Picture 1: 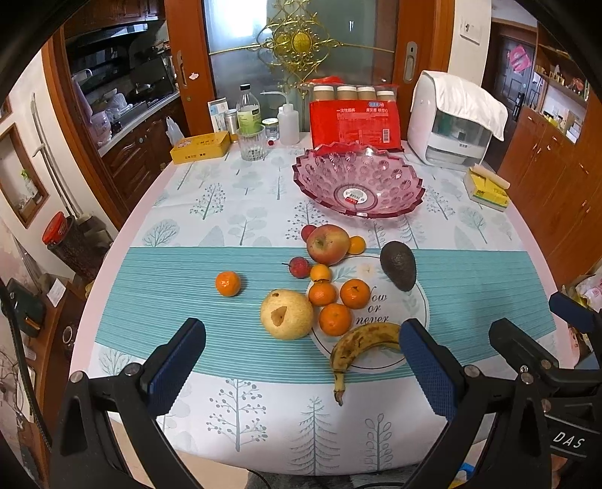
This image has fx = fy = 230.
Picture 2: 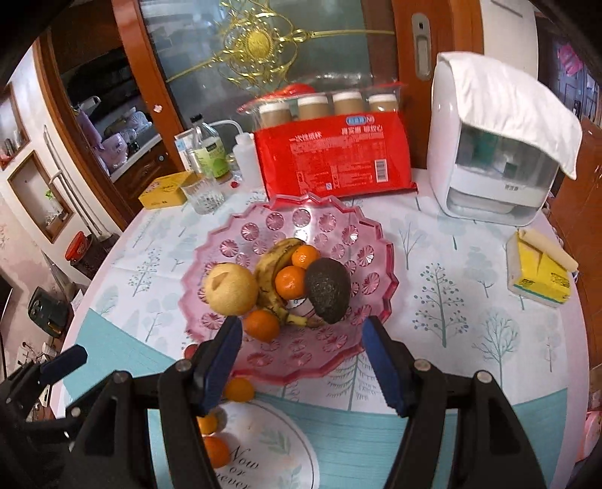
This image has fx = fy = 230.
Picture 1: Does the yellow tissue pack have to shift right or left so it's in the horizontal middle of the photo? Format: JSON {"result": "left"}
